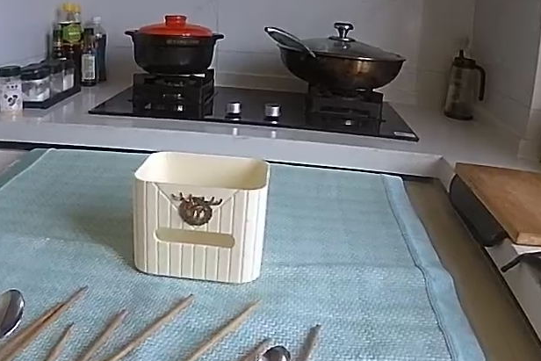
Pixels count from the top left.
> Can I get the width of the cream utensil box at (199, 209)?
(A) 0.158 metres
(B) 0.106 metres
(C) 0.348 metres
(D) 0.234 metres
(A) 0.158 metres
> Estimate depth: the wooden cutting board at (537, 209).
(A) 4.385 metres
(B) 2.395 metres
(C) 1.308 metres
(D) 0.714 metres
(D) 0.714 metres
> The cream utensil box at (199, 209) is how far from the camera?
(A) 0.637 metres
(B) 0.143 metres
(C) 0.302 metres
(A) 0.637 metres
> What is the distance between the cream utensil box at (199, 209) and the wooden cutting board at (537, 209), measured point to point?
(A) 0.524 metres
(B) 0.372 metres
(A) 0.524 metres
